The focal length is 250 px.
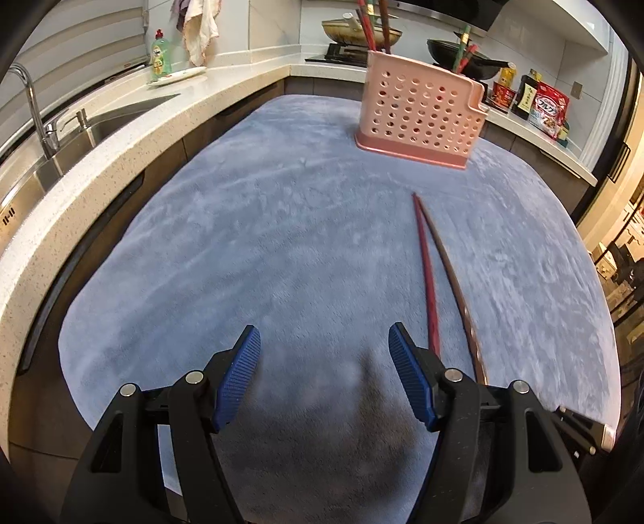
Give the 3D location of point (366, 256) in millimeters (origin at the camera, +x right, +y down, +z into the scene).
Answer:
(37, -4, 205)

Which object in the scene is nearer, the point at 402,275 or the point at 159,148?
the point at 402,275

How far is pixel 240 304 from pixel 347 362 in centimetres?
8.5

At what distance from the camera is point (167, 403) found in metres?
0.062

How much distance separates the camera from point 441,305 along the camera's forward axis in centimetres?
18.2

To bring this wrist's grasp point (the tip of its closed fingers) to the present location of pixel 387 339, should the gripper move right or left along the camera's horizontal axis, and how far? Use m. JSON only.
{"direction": "right", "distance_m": 0.045}

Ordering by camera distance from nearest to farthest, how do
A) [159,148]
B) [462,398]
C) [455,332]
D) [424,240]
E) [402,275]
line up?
[462,398] → [455,332] → [402,275] → [424,240] → [159,148]

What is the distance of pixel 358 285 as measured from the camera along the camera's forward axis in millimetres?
188

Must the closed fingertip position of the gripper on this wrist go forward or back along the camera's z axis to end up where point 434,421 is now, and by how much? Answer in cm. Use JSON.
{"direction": "back", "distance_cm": 6.9}

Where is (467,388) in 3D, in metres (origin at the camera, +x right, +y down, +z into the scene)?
(0.049, 0.043, 0.065)

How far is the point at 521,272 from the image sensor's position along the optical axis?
0.700 ft

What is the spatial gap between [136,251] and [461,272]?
30.6cm

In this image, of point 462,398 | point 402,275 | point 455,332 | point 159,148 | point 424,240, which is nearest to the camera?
point 462,398

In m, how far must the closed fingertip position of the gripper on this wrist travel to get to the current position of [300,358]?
0.037

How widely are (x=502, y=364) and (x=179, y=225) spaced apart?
31.6 cm

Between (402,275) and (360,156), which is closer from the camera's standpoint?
(402,275)

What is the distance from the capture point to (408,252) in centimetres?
21.3

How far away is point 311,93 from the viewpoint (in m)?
0.673

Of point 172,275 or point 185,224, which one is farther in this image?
point 185,224

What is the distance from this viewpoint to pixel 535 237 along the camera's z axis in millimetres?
257

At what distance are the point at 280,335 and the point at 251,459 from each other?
86mm

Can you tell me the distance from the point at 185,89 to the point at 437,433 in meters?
0.682

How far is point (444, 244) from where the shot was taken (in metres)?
0.225

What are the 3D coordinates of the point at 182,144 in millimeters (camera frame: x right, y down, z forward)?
(-227, -189, 321)

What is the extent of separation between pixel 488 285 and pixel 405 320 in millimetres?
105

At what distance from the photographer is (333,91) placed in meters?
0.653

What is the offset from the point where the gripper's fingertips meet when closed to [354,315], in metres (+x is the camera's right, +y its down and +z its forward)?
(0.023, 0.003, 0.042)
